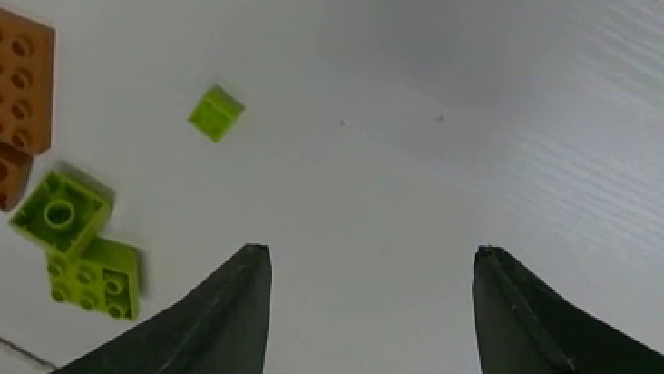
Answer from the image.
If an object sitting exactly at the photo's centre swapped places with the small green brick seen at (102,280), which way would that object move, right or left?
left
After spinning the image half a turn, is the small green brick seen at (102,280) on the left-hand side?
no
